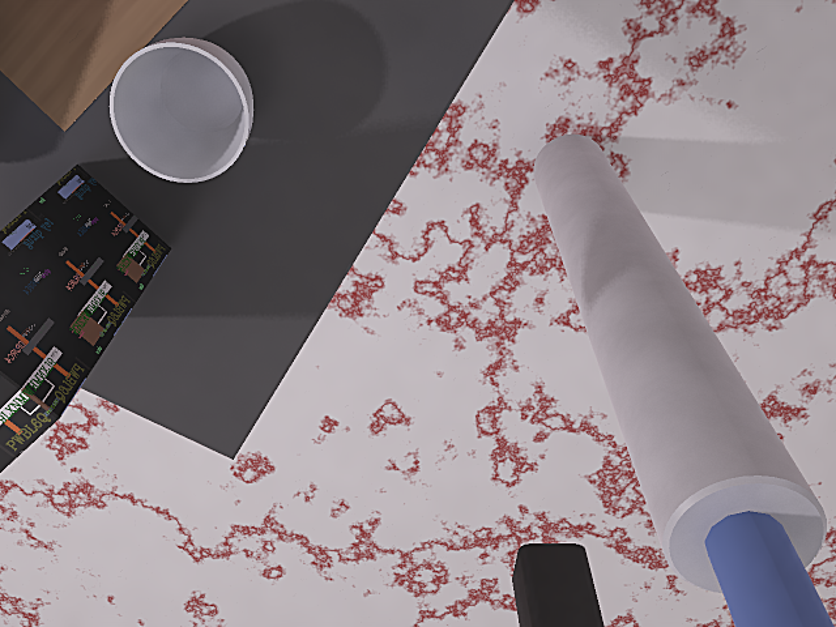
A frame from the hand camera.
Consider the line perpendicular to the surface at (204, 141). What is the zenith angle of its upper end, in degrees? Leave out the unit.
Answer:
70
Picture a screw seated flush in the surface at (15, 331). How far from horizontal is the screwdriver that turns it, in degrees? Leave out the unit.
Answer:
0
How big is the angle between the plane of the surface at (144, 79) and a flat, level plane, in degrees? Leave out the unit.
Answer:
74
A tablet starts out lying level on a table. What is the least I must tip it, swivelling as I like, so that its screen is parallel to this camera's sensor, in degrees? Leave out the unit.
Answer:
28
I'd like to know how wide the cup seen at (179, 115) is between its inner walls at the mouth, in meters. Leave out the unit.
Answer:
0.06
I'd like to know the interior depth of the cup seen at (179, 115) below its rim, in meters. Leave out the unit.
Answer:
0.04
